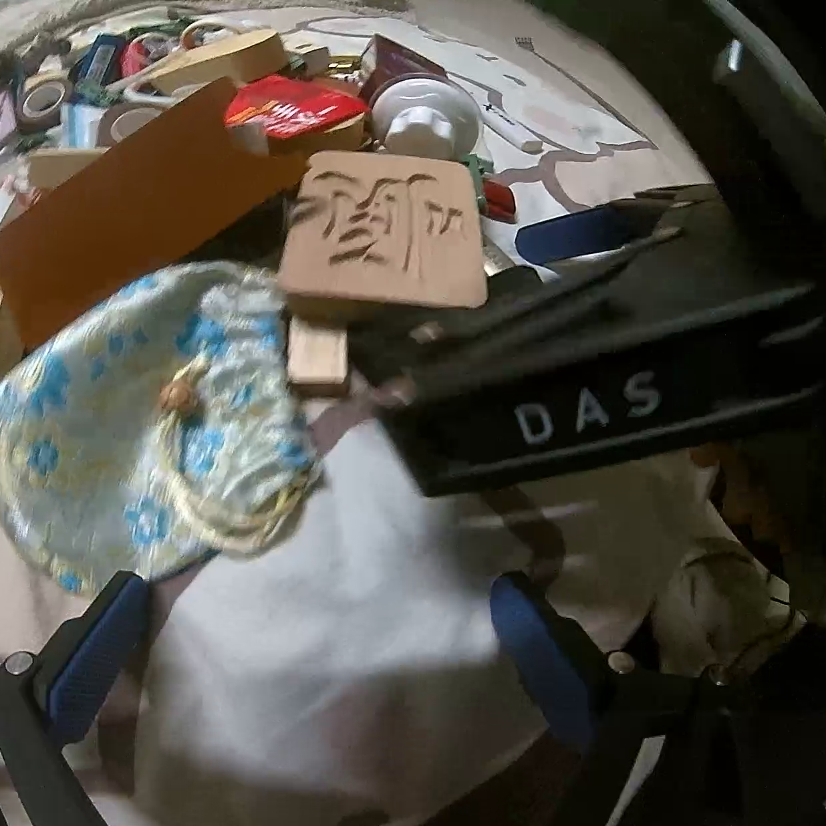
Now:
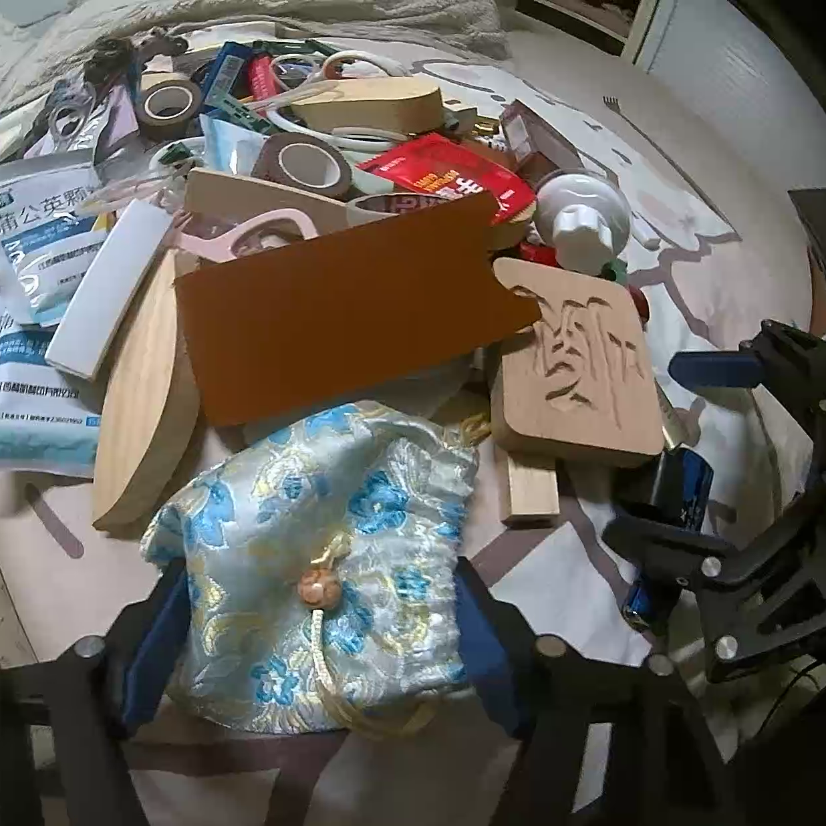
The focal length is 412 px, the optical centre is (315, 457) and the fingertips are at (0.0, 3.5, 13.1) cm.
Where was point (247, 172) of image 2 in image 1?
[92, 145]
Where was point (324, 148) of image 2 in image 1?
[157, 108]
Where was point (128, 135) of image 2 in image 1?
[8, 135]
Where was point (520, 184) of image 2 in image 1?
[354, 102]
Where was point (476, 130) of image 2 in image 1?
[334, 69]
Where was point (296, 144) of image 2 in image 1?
[130, 111]
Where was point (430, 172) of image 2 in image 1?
[250, 106]
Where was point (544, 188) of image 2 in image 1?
[379, 100]
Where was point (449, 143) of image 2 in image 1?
[286, 81]
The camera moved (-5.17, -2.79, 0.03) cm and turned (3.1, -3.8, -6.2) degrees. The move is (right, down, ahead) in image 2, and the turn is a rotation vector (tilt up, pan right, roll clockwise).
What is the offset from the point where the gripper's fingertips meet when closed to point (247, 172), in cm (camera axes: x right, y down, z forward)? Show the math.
In image 1: (92, 145)
Lens distortion: too large to triangulate
Depth by eye ~ 14.7 cm
Right of the camera ~ -3.0 cm
Down from the camera ~ -12.5 cm
From the fingertips = (right, down, depth) - fingertips = (-3.0, -12.5, 14.7) - (0.0, 3.5, 13.1) = (-3.0, -16.0, 1.6) cm
Between the fingers? no
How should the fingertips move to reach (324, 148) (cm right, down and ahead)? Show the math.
In image 1: (157, 108)
Lens distortion: too large to triangulate
Depth by eye ~ 14.4 cm
Right of the camera ~ 0.4 cm
Down from the camera ~ -13.7 cm
From the fingertips = (right, down, depth) - fingertips = (0.4, -13.7, 14.4) - (0.0, 3.5, 13.1) = (0.4, -17.2, 1.3) cm
Between the fingers? no
